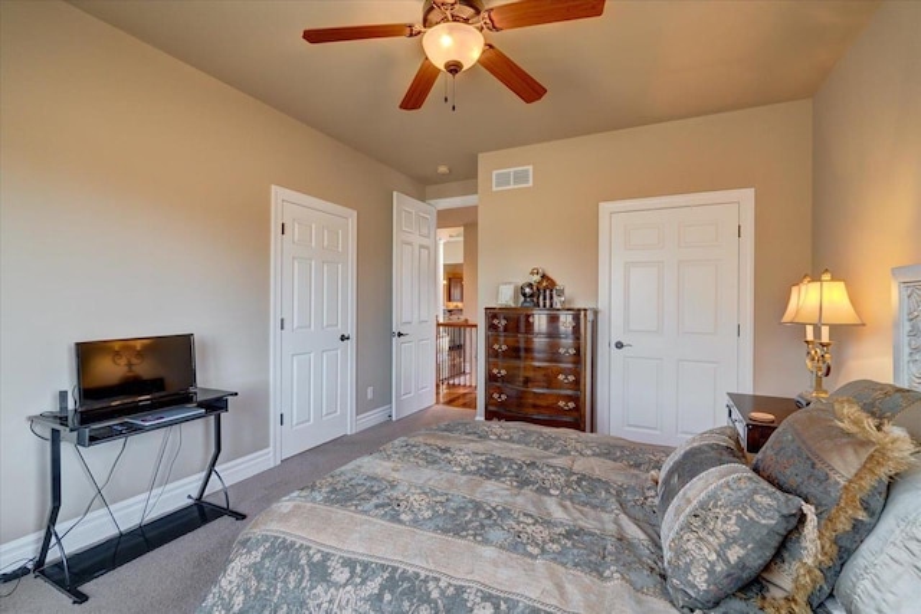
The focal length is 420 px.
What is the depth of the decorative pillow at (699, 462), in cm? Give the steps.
Edges: (658, 490), (739, 437)
Actual size ≈ 29.1 cm
Apparent size = √((739 - 658)² + (490 - 437)²) = 97 px
Distance from the camera = focal length × actual size / apparent size = 420 × 29.1 / 97 = 126.0 cm
